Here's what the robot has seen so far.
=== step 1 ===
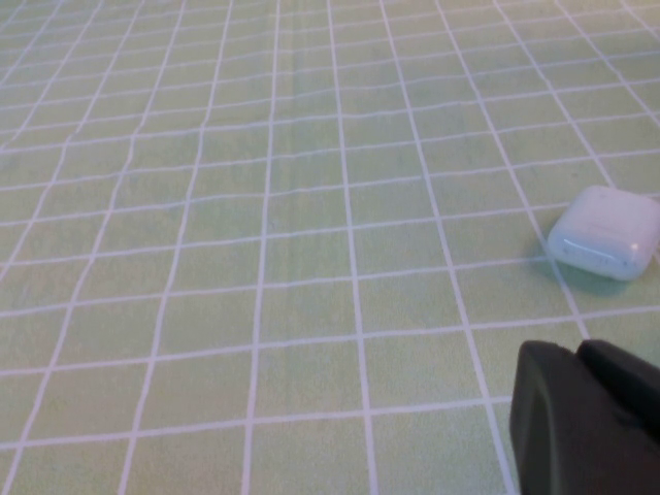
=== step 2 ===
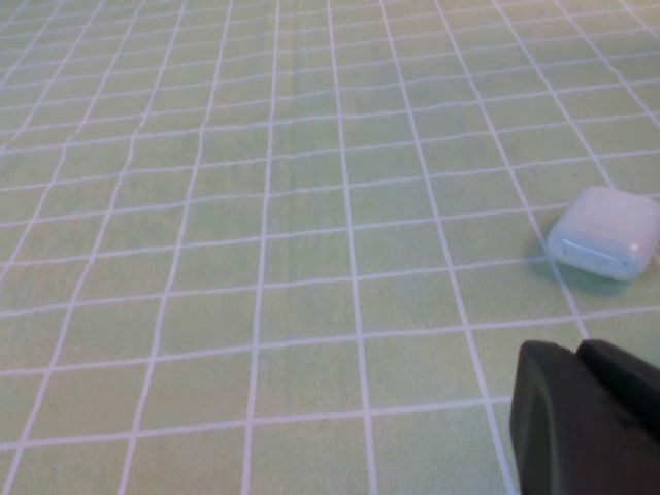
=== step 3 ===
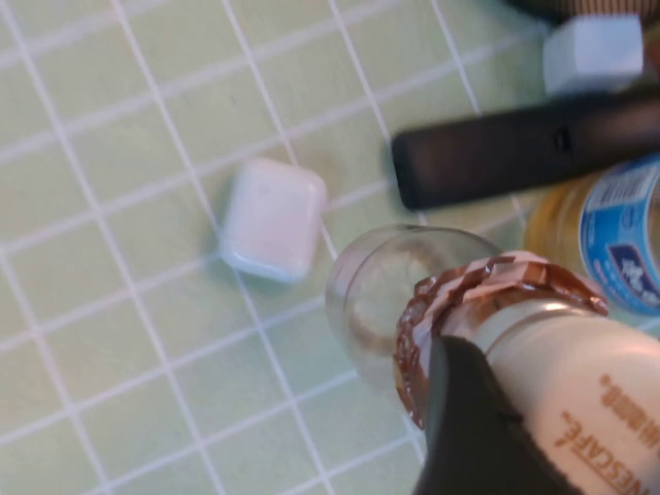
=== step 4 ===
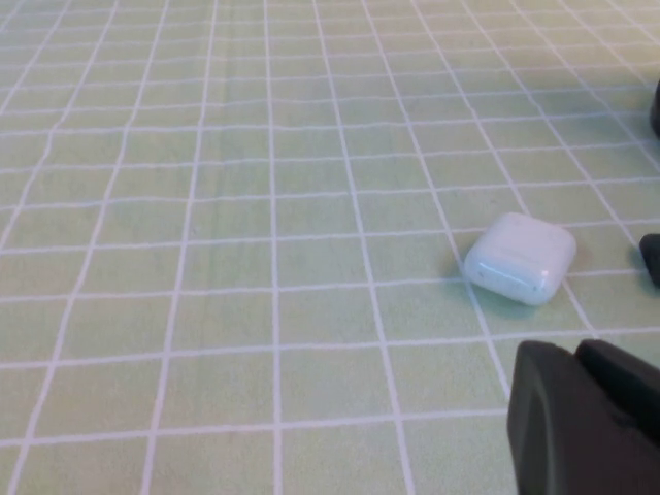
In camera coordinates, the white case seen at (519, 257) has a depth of 297 mm.
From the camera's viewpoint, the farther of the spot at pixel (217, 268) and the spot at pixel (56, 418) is the spot at pixel (217, 268).
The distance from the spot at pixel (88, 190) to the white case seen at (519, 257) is 249 mm.
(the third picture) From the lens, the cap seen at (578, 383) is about 98 mm away.
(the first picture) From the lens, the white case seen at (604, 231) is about 287 mm away.
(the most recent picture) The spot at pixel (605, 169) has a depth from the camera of 389 mm.
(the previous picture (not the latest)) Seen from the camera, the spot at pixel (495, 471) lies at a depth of 68 mm.
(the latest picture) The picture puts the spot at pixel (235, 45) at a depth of 538 mm.
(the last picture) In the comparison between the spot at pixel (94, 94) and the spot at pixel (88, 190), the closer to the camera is the spot at pixel (88, 190).
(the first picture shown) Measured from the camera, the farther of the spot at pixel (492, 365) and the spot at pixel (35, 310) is the spot at pixel (35, 310).
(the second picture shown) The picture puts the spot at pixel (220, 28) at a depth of 580 mm.
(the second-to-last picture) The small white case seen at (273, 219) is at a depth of 284 mm.
